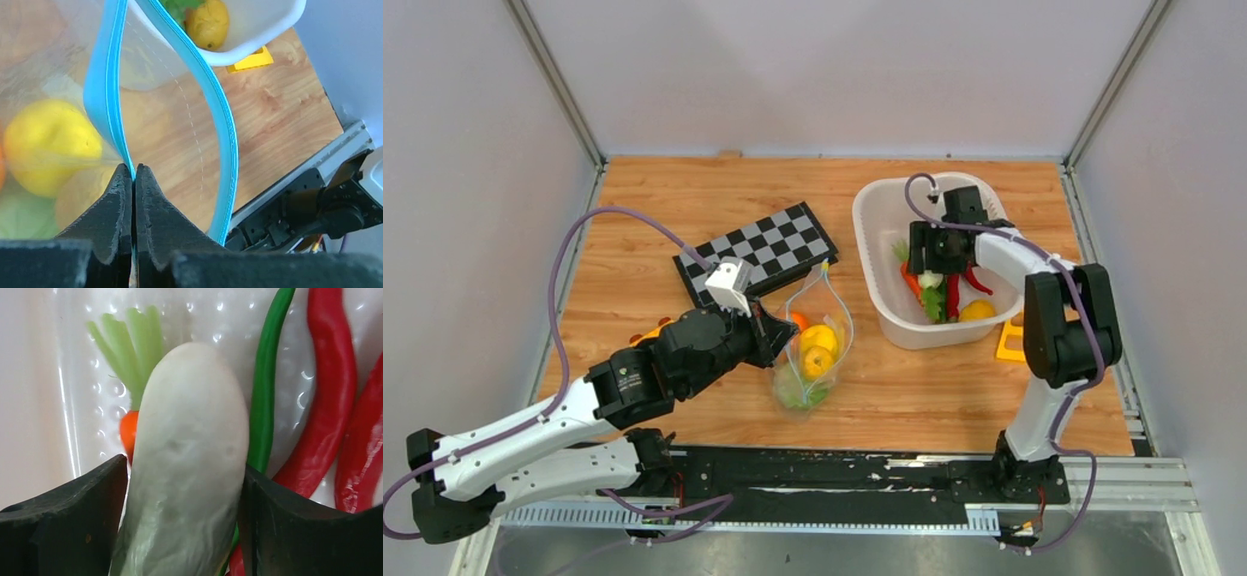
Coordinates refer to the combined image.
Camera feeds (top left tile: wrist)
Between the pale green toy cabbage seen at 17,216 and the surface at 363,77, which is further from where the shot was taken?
surface at 363,77
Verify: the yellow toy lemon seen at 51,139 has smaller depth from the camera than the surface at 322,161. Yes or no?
yes
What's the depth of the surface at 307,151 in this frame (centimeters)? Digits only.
64.0
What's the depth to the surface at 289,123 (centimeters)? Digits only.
63.1
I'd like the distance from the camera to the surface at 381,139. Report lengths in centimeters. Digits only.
77.1
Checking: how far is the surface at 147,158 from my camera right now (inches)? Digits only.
17.3
